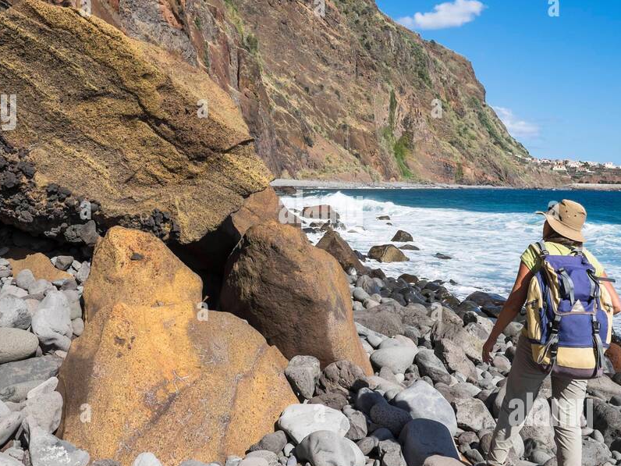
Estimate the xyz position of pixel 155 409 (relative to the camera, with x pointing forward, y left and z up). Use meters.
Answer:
(3.82, 1.10, -1.26)

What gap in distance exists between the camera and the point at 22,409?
3.81 m

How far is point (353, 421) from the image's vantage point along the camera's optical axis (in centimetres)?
438

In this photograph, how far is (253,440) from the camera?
4.10m

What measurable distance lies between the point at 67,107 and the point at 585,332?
5375mm

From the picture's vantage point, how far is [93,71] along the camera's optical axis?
5.75 m

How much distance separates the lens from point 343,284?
587 centimetres

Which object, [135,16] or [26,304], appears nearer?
[26,304]

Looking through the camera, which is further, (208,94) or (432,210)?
(432,210)

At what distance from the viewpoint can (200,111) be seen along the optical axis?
6.03 m

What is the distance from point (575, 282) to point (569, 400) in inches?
30.3

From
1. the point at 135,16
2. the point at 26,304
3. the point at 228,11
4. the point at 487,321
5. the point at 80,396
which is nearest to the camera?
the point at 80,396

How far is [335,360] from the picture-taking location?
17.0ft

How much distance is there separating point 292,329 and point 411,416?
138 centimetres

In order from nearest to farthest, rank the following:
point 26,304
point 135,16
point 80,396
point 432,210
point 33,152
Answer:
1. point 80,396
2. point 26,304
3. point 33,152
4. point 135,16
5. point 432,210

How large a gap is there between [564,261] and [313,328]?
2.56m

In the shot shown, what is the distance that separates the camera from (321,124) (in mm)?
59522

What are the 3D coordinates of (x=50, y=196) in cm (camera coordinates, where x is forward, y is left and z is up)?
(594, 283, 40)

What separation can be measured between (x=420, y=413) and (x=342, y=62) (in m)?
65.1

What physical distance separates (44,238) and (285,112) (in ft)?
160

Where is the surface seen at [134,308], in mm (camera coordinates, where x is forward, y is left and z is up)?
(4325, 1407, -609)

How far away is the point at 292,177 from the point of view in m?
50.3
